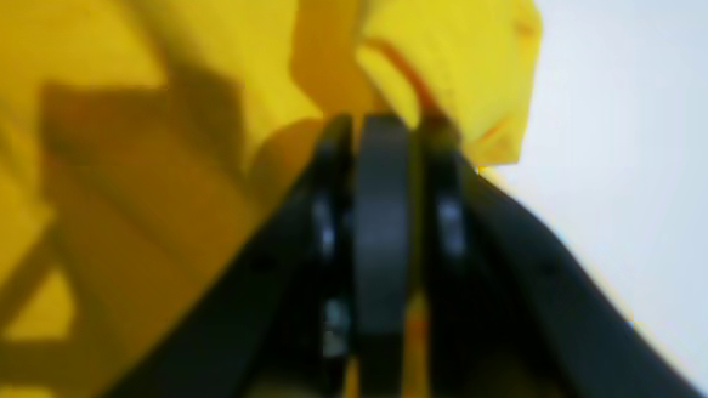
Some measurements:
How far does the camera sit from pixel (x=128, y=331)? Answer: 20.1 cm
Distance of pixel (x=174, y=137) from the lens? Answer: 19.6 cm
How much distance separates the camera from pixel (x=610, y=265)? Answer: 20.8 cm
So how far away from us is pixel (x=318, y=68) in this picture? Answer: 19.6 cm
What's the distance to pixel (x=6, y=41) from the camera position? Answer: 19.0 cm
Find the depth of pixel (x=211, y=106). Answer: 19.4 cm
